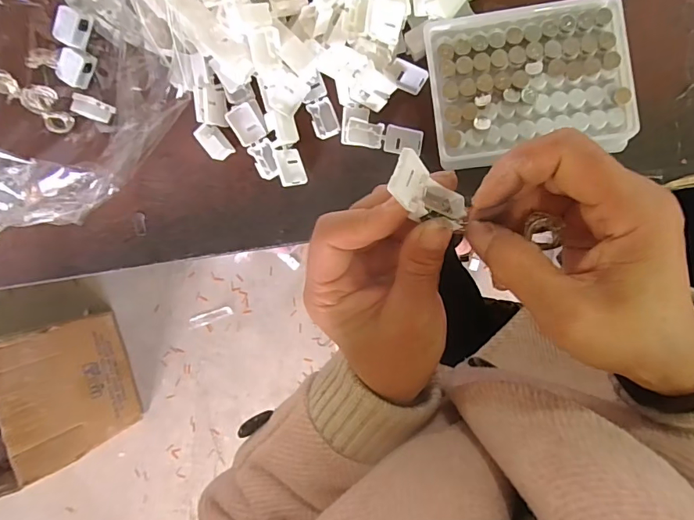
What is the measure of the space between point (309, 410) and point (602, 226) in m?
0.203

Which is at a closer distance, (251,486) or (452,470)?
(452,470)

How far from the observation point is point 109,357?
44.87 inches

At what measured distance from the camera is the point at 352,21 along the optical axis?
0.301m

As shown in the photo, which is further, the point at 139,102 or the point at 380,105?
the point at 139,102

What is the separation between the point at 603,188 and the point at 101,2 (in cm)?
37.2

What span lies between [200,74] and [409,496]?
1.004 feet

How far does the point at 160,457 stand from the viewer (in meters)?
1.224

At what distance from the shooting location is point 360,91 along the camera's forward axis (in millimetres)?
313

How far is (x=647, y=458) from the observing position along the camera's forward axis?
0.182 metres

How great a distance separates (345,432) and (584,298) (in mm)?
161

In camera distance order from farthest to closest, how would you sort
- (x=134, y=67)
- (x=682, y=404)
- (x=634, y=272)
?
(x=134, y=67), (x=682, y=404), (x=634, y=272)

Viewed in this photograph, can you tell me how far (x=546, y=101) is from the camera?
0.921ft

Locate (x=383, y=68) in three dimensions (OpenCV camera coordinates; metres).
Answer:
(0.027, -0.136, 0.310)

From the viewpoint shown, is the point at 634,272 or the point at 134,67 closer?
the point at 634,272

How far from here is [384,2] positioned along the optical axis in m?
0.278

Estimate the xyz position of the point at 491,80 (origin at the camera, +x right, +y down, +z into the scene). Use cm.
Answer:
(9.5, -11.9, 28.1)

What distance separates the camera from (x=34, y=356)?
98.0 centimetres

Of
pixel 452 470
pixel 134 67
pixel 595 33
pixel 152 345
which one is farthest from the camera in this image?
pixel 152 345

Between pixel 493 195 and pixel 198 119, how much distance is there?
0.799ft

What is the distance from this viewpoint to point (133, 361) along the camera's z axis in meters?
1.189

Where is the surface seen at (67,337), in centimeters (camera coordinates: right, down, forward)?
(-56.9, 15.5, 104.9)

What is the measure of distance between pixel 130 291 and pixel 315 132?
999 mm
